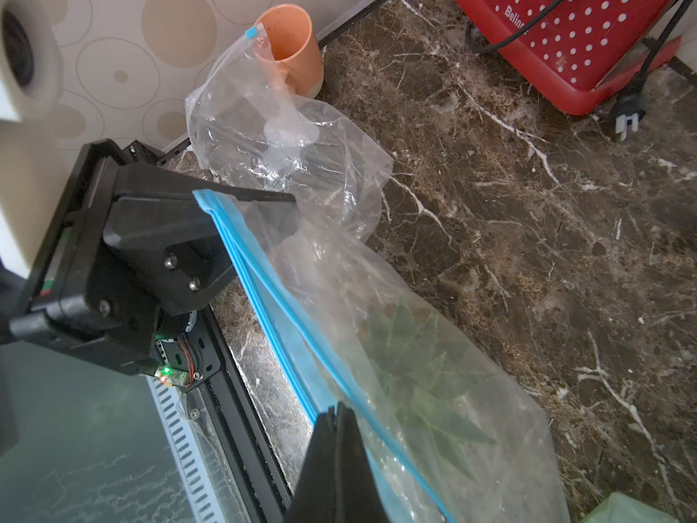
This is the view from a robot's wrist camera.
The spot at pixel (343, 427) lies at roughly eight centimetres from the camera.
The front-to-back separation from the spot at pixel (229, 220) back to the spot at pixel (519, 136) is thirty centimetres.
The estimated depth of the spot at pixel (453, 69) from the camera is forty-five centimetres.
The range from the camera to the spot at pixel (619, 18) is thirty-one centimetres.
